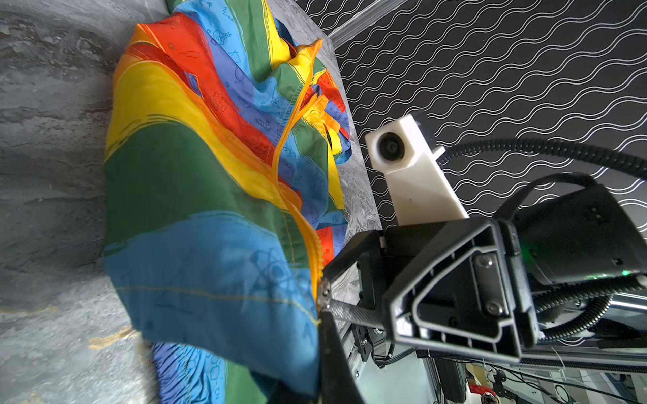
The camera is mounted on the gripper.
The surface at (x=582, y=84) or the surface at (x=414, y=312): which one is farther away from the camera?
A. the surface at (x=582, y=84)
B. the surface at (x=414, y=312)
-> A. the surface at (x=582, y=84)
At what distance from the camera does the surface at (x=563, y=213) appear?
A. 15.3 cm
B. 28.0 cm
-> A. 15.3 cm
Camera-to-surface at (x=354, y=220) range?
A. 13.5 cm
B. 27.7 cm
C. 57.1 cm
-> C. 57.1 cm
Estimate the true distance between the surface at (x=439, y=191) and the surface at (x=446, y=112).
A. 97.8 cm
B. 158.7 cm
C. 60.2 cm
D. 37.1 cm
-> C. 60.2 cm
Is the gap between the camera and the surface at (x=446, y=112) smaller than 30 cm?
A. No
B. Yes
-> A. No
